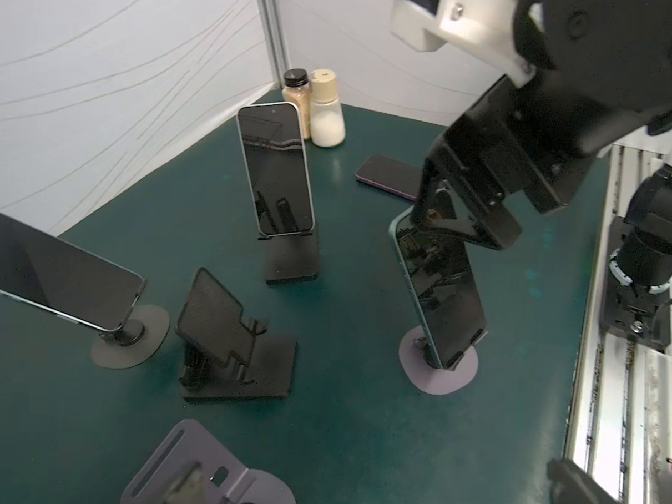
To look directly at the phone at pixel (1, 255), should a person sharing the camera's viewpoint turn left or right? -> Left
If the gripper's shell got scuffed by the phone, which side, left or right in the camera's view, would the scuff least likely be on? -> Right
